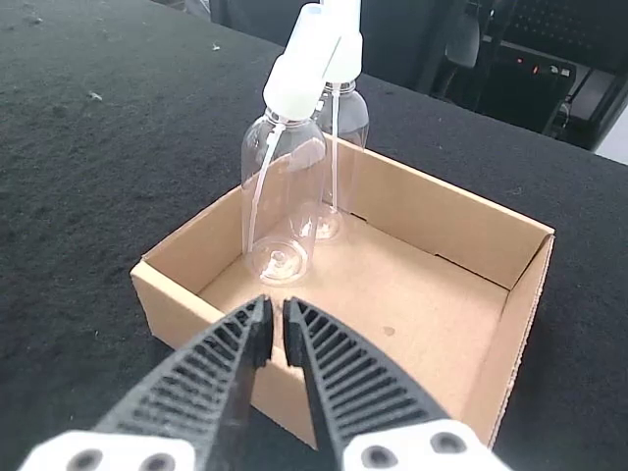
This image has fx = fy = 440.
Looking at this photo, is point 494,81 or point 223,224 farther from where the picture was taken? point 494,81
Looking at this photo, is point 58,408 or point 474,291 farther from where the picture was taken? point 474,291
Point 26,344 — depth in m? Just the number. 0.220
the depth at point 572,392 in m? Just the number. 0.227
